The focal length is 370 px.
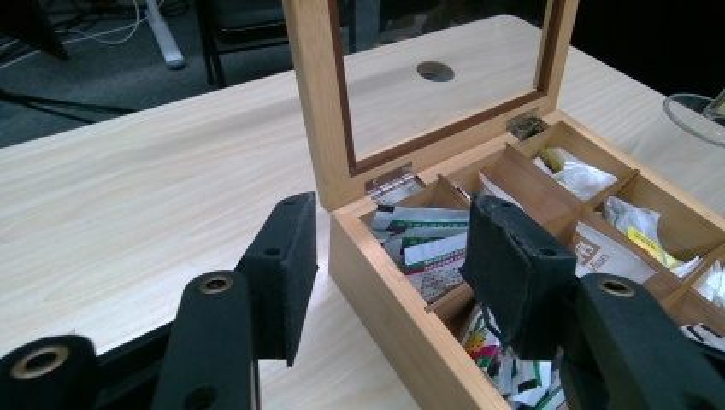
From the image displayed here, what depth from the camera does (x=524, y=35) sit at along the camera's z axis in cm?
27.2

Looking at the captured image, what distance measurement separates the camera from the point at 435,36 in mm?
231

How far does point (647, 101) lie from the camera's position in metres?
0.475

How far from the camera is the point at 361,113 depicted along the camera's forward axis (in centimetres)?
22.3

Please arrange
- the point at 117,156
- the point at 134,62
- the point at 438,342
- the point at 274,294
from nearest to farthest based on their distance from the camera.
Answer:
the point at 274,294 → the point at 438,342 → the point at 117,156 → the point at 134,62

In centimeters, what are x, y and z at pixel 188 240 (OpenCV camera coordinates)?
(-13.5, 2.7, 28.9)

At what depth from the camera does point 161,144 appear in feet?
1.159

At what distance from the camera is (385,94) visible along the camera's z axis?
227 millimetres

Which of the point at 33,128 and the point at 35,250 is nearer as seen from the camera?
the point at 35,250

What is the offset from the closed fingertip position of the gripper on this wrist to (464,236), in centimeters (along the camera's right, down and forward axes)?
(4.7, 1.0, 9.4)

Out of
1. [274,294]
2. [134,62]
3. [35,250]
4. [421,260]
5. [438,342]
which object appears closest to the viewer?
[274,294]

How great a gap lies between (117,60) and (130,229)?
5.181 ft

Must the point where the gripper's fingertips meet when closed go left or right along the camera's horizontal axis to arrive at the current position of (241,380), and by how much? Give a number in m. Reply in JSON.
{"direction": "left", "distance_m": 0.026}

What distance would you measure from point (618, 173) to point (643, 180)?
1.7 centimetres

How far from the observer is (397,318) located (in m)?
0.203

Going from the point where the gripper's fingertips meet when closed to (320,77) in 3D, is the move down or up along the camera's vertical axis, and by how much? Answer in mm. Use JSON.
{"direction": "up", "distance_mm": 71}

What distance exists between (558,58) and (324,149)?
0.696 feet

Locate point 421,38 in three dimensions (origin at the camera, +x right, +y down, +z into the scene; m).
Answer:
(0.036, -0.102, 0.226)

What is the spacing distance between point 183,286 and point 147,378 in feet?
0.738

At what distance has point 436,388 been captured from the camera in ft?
0.635

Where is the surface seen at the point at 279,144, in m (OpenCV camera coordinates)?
(-0.082, -0.060, 0.367)

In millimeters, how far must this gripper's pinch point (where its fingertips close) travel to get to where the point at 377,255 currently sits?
95

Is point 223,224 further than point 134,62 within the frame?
No

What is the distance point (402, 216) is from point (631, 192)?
0.633ft

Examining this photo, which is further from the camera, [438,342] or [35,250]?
[35,250]

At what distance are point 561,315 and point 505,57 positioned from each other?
24.5cm

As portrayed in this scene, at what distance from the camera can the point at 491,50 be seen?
0.858 ft
